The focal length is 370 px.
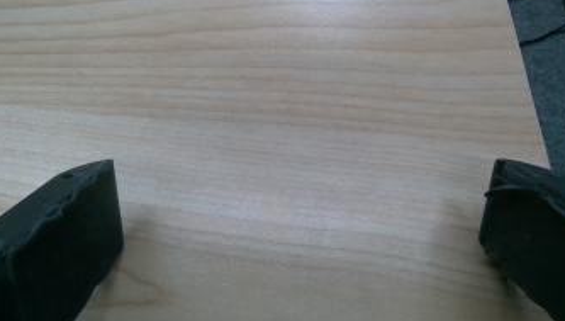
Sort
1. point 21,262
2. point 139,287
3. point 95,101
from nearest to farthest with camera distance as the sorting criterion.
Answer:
point 21,262
point 139,287
point 95,101

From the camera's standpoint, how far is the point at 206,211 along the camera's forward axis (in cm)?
10.1

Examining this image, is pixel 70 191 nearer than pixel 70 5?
Yes

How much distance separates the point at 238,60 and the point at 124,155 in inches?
1.90

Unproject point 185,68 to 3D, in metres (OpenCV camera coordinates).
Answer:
(-0.032, -0.031, 0.122)

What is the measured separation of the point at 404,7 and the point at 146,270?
12.5cm

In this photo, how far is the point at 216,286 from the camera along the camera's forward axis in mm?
93

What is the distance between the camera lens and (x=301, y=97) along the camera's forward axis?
0.118 m

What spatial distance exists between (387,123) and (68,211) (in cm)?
9.0

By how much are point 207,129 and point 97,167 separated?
0.135ft

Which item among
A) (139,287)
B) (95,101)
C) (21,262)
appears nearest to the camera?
(21,262)

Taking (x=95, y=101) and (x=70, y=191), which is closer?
(x=70, y=191)

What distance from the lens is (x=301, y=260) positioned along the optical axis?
97 millimetres

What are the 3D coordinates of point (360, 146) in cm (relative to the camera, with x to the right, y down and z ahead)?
(2.3, -0.4, 11.1)

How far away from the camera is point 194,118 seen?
114 mm

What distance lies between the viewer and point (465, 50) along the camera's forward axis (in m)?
0.129

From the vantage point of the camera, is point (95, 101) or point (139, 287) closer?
point (139, 287)

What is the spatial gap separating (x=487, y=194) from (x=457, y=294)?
2.9 cm

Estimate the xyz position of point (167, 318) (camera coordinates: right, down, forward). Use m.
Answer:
(-0.028, 0.038, 0.090)

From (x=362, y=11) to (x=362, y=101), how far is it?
0.040 meters

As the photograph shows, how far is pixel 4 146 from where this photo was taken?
10.7 centimetres

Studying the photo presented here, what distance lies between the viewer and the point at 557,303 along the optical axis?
6.8 cm

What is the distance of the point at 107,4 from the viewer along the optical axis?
13.3 centimetres
